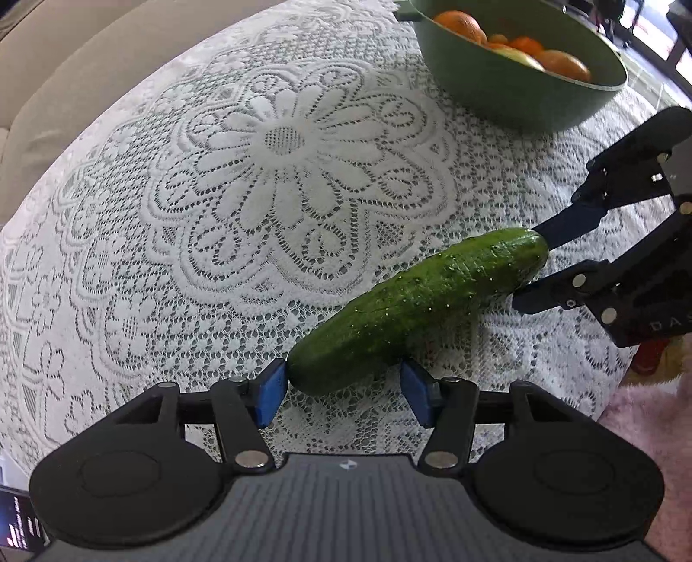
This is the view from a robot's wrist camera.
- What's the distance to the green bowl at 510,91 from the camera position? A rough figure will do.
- about 16 centimeters
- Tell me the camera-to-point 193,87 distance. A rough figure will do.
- about 27 centimeters
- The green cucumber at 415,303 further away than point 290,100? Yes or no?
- no
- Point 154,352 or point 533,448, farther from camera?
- point 154,352
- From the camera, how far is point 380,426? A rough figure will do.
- about 16 centimeters
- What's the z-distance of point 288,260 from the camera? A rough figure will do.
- about 20 centimeters
